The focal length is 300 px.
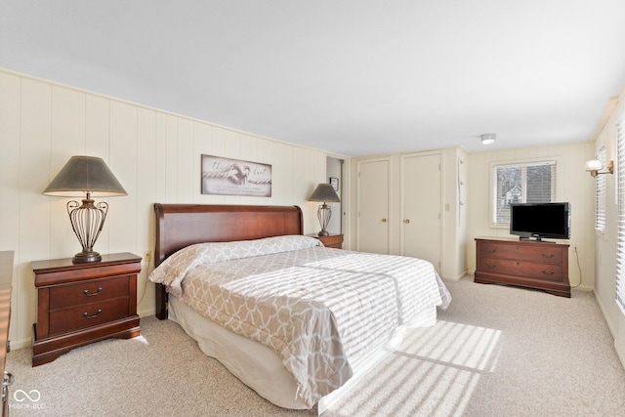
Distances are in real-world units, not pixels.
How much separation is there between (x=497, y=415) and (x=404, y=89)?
7.63ft

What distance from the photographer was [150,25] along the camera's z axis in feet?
5.57

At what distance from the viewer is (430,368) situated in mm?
2180

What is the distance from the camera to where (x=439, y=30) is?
1713 mm

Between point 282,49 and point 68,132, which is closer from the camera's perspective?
point 282,49

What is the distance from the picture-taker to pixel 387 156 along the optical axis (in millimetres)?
5469

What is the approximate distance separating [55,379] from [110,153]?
1.88 meters

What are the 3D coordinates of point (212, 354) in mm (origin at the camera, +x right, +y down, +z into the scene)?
(-761, 1107, 2303)

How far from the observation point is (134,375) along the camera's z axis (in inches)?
81.0

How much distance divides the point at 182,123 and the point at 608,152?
447 cm

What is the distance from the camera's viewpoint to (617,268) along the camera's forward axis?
101 inches

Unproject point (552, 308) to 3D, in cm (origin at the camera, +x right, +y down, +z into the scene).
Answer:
(275, 114, 347)

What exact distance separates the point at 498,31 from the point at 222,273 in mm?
2455

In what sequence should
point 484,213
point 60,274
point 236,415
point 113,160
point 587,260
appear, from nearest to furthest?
point 236,415 < point 60,274 < point 113,160 < point 587,260 < point 484,213

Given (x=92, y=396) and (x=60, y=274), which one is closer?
(x=92, y=396)

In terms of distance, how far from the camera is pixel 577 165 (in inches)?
172

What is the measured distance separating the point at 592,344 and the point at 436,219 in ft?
8.55

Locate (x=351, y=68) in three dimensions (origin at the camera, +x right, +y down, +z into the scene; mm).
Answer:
(278, -1007, 2184)

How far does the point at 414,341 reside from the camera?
2617mm

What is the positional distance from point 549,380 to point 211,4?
9.99ft

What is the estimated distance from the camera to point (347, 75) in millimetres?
2295

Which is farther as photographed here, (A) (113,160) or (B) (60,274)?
(A) (113,160)

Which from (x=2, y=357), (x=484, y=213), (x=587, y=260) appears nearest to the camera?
(x=2, y=357)
